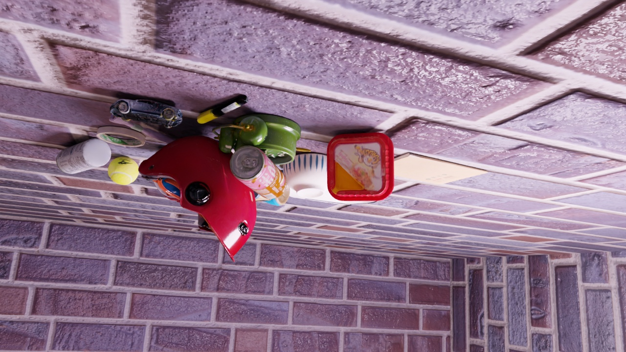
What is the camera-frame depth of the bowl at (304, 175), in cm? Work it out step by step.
Edges: (304, 152), (304, 198)
Actual size across the line of sight ≈ 9.6 cm
Size in the image = 198 - 152 = 46 px
Focal length ≈ 450 px
Depth = focal length × actual size / size in the image = 450 × 9.6 / 46 = 93.9 cm
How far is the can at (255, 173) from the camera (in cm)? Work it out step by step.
Edges: (235, 150), (281, 195)
Actual size across the line of sight ≈ 10.6 cm
Size in the image = √((281 - 235)² + (195 - 150)²) = 64 px
Depth = focal length × actual size / size in the image = 450 × 10.6 / 64 = 74.5 cm
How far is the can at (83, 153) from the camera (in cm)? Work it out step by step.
Edges: (56, 164), (110, 148)
Actual size across the line of sight ≈ 11.8 cm
Size in the image = √((110 - 56)² + (164 - 148)²) = 56 px
Depth = focal length × actual size / size in the image = 450 × 11.8 / 56 = 94.8 cm
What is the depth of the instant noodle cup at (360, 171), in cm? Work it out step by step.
Edges: (360, 133), (360, 200)
Actual size across the line of sight ≈ 12.1 cm
Size in the image = 200 - 133 = 67 px
Depth = focal length × actual size / size in the image = 450 × 12.1 / 67 = 81.3 cm
